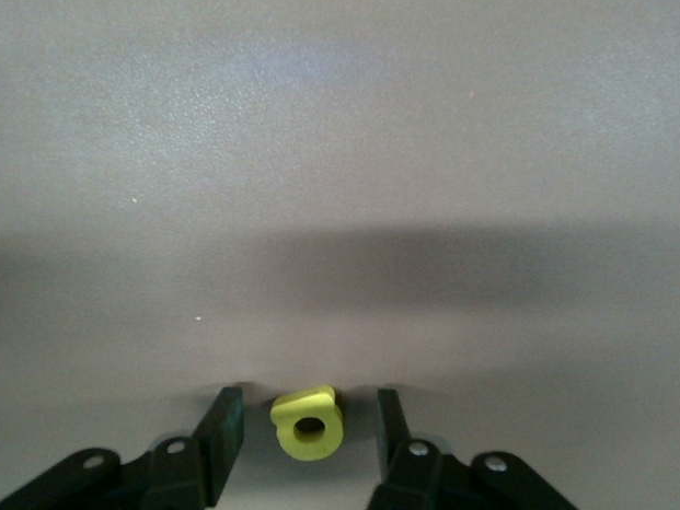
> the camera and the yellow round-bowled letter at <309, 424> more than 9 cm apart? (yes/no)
yes
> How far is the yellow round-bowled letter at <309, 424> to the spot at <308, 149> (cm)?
10.2
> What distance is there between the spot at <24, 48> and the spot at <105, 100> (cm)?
3.1
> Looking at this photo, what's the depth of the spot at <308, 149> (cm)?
14.7
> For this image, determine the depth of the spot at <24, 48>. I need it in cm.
14.3
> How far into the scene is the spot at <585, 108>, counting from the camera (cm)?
14.4
